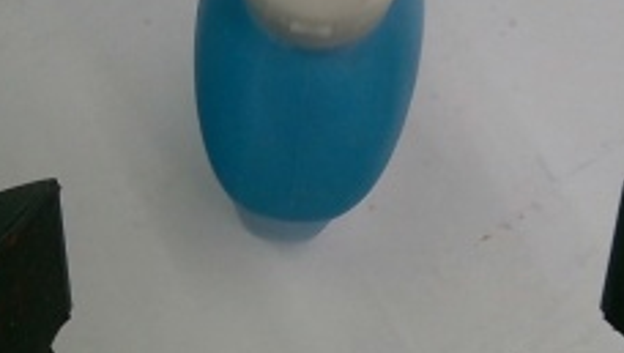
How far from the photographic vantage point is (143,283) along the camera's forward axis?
0.285m

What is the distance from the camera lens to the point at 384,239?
29.6cm

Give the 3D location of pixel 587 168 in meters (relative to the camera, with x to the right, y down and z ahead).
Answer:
(0.139, -0.004, 0.309)

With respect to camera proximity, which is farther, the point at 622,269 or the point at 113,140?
the point at 113,140

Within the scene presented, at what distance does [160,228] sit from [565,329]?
0.669ft

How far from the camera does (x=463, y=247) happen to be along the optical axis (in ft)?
0.979

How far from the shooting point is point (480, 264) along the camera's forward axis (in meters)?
0.298

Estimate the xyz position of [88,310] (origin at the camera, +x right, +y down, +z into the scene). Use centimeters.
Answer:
(-10.8, 6.5, 28.1)

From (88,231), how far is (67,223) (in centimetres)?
1.2

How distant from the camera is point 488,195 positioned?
0.303 metres

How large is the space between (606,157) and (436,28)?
0.108 m

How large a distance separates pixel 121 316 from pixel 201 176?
0.254 ft

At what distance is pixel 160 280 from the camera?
0.936ft

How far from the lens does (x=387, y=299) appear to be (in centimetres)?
29.2

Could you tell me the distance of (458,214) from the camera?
0.986ft

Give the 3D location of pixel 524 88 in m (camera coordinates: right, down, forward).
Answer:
(0.109, -0.045, 0.312)

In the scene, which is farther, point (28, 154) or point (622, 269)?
point (28, 154)

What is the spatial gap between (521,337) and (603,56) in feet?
0.499

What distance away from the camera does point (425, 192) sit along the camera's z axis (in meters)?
0.301

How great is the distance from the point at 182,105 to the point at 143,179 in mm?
42
